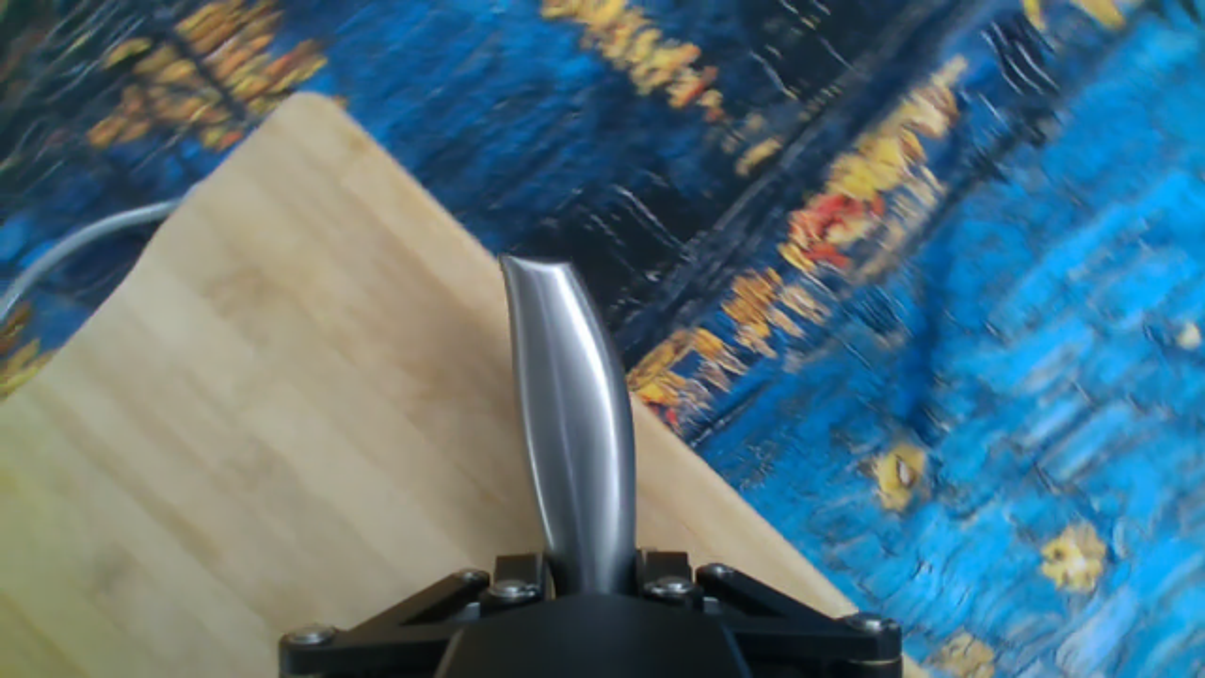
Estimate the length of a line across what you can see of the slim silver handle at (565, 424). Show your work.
True size ≈ 2.1 cm
Edges: (524, 431), (630, 414)
Size in the image = √((630 - 524)² + (431 - 414)²) = 107 px
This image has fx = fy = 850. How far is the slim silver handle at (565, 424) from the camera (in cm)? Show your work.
Depth = focal length × true size / size in the image = 850 × 2.1 / 107 = 16.7 cm
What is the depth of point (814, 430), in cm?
30.3
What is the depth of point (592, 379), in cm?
16.7
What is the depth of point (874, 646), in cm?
11.9
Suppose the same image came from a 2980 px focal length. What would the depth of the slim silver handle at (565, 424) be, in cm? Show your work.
Depth = focal length × true size / size in the image = 2980 × 2.1 / 107 = 58.5 cm
